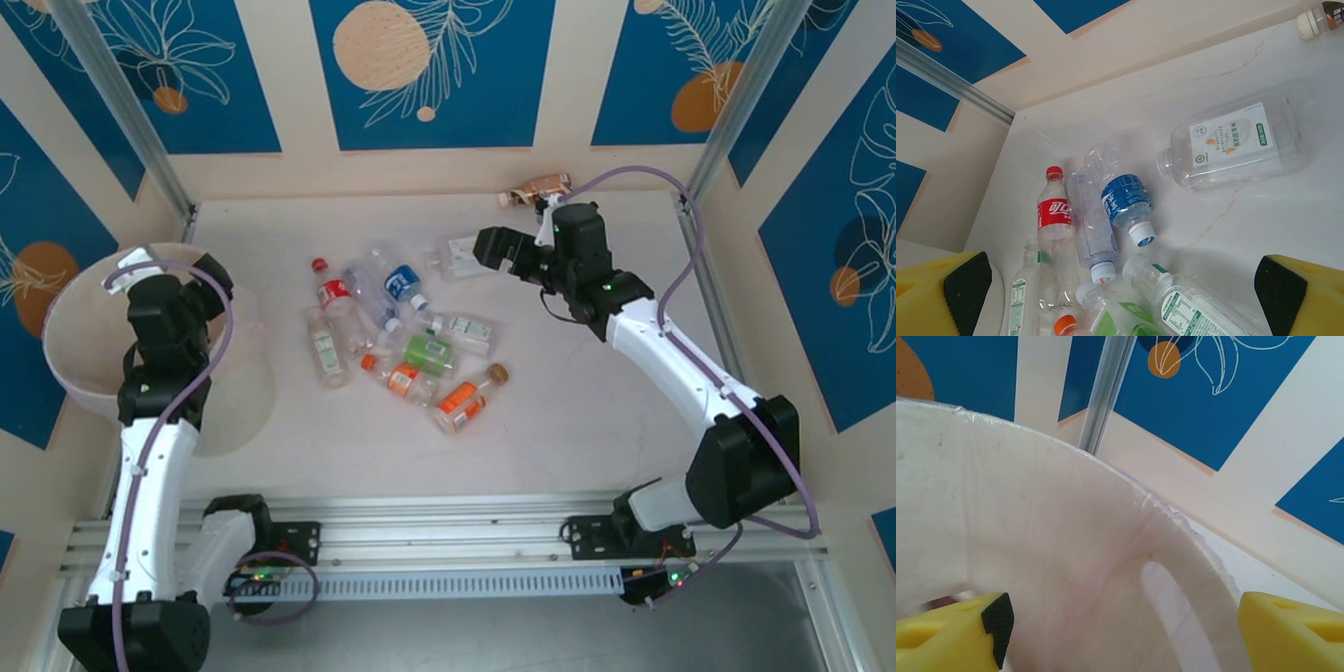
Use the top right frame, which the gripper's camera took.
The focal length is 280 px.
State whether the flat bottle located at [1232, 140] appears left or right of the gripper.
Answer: My answer: right.
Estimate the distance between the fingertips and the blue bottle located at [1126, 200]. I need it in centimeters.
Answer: The blue bottle located at [1126, 200] is 26.2 cm away.
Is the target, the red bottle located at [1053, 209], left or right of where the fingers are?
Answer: I'd say left.
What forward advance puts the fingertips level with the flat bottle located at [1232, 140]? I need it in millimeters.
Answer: 221 mm.
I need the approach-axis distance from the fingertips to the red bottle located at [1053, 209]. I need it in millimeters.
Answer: Looks like 288 mm.
